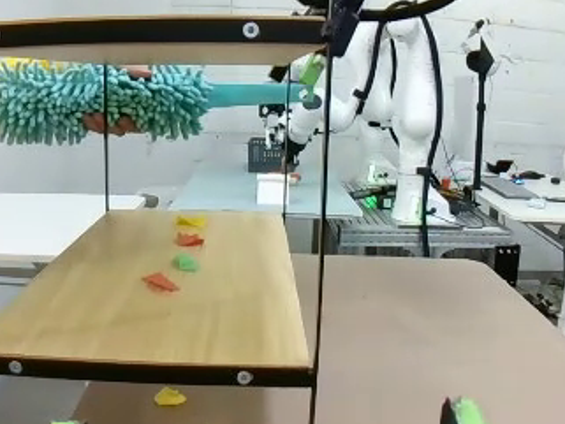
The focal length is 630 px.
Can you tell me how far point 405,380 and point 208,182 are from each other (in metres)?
1.73

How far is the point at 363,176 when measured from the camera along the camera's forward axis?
120.32 inches

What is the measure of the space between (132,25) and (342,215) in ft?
5.97

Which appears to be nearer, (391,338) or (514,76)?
(391,338)

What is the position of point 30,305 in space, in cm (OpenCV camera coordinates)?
(-16.7, 6.1, 39.4)

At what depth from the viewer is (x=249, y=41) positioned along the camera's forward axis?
29.3 cm

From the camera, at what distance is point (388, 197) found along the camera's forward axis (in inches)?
97.22

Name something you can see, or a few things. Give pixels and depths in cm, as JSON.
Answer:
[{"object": "shelf", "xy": [125, 315], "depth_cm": 39.0}]

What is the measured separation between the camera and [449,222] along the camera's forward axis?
2.12 metres

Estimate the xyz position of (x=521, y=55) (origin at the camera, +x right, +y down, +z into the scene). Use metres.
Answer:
(1.459, -0.960, 3.614)

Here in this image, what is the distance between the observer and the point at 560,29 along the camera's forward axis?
3606mm

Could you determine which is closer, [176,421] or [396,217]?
[176,421]

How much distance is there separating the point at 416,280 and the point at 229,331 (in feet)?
2.28

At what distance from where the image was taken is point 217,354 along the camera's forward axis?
34.0cm

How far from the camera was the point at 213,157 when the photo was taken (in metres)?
3.61

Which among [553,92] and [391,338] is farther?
[553,92]

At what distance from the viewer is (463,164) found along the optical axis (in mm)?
3091

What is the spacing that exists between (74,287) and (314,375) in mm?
198
